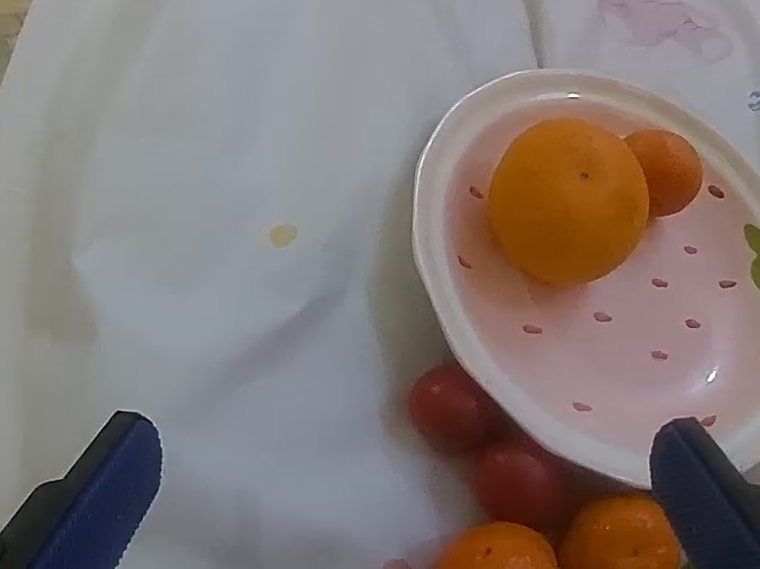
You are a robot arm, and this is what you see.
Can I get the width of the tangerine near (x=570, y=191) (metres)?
0.06 m wide.
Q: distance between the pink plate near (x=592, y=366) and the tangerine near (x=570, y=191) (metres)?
It comes to 0.07 m.
